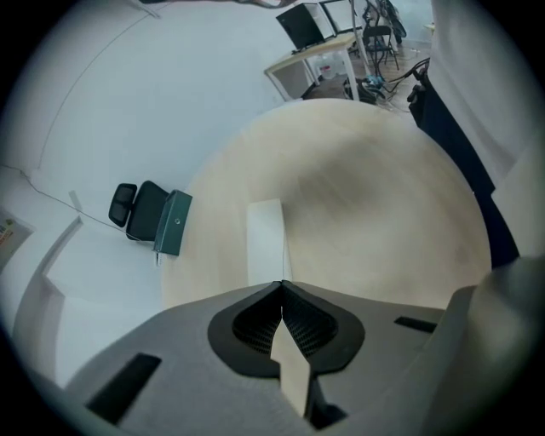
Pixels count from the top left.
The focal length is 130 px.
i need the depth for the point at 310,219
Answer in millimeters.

~176 mm

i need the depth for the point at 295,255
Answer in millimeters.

~169 mm

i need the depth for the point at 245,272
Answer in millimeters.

~204 mm

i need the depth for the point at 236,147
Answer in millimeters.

~408 mm

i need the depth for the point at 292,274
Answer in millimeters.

~161 mm

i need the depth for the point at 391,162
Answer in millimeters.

~135 mm

